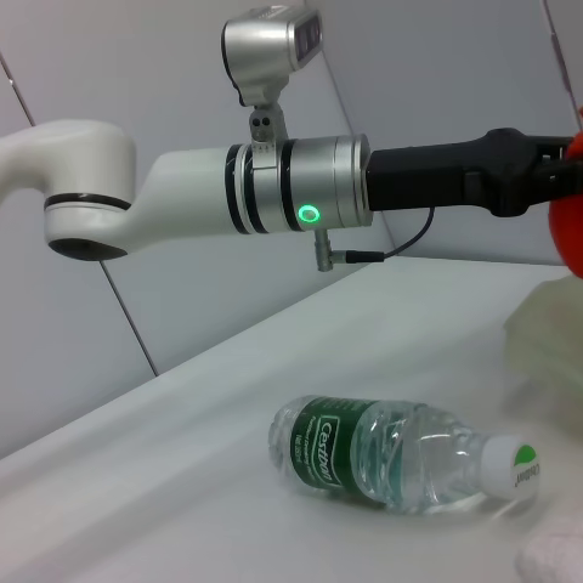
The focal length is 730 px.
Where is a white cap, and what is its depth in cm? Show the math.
Location: (508, 458)
Endpoints: (510, 436), (510, 499)
Size in pixels = 499 - 436 = 63 px
Actual size ~ 3.1 cm
Depth = focal length * actual size / size in pixels = 730 * 3.1 / 63 = 35.9 cm
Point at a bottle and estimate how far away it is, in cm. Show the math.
Location: (400, 454)
Endpoints: (396, 511), (411, 402)
Size in pixels = sqrt((411 - 396)**2 + (511 - 402)**2) = 110 px
Actual size ~ 6.2 cm
Depth = focal length * actual size / size in pixels = 730 * 6.2 / 110 = 41.1 cm
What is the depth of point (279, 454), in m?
0.481
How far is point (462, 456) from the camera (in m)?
0.393
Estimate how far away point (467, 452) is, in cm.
39.1
